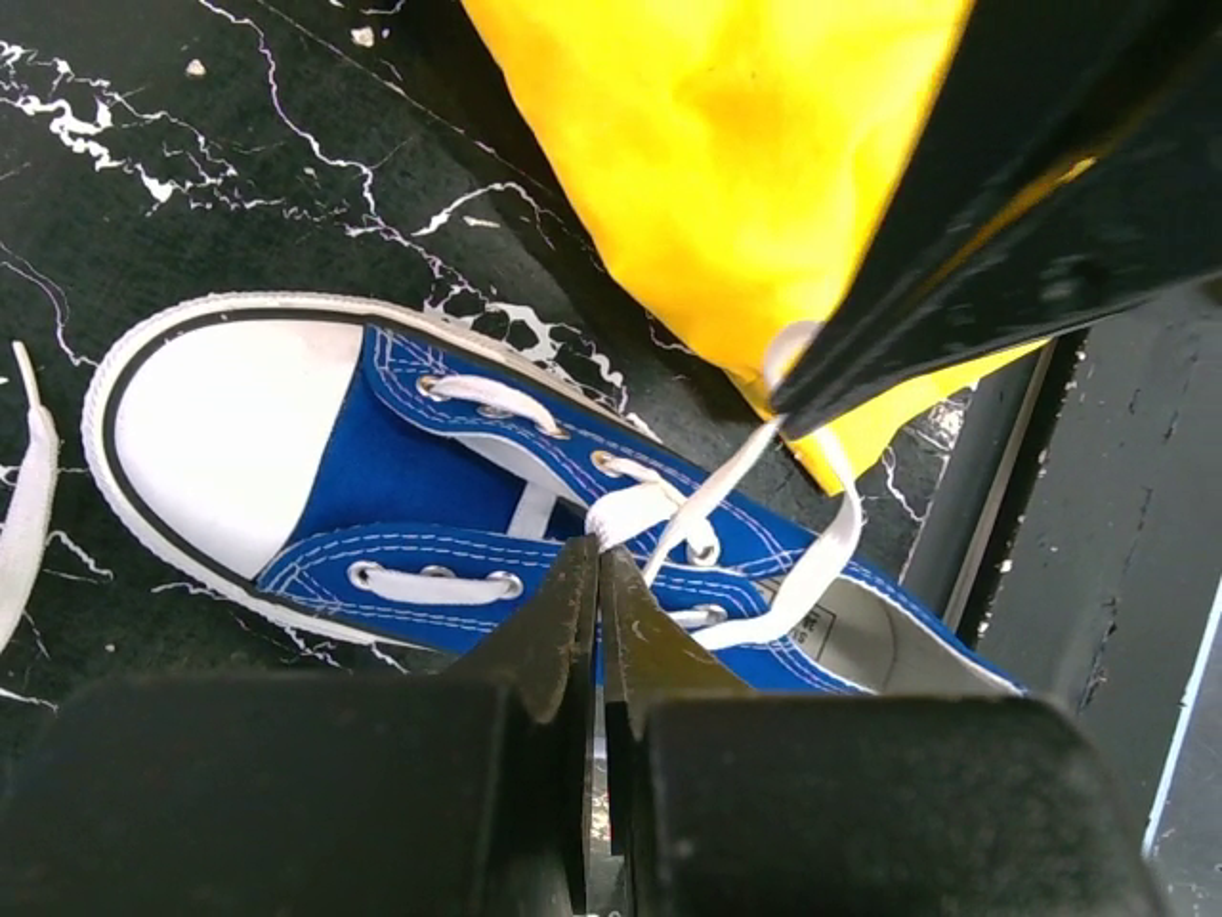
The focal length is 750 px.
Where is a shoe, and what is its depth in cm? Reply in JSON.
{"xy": [354, 467], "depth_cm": 18.0}
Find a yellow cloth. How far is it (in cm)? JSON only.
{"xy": [728, 142], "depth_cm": 23.8}
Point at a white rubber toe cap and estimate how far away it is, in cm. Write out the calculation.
Pixel: (226, 415)
Edge pixels: (177, 536), (257, 319)
Size in the image = √((257 - 177)² + (536 - 319)²) = 231 px
Actual size ≈ 5.5 cm
Distance from the camera = focal length · actual size / size in the image = 750 · 5.5 / 231 = 17.9 cm
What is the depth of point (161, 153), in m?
0.207
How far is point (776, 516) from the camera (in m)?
0.204
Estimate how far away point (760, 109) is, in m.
0.238
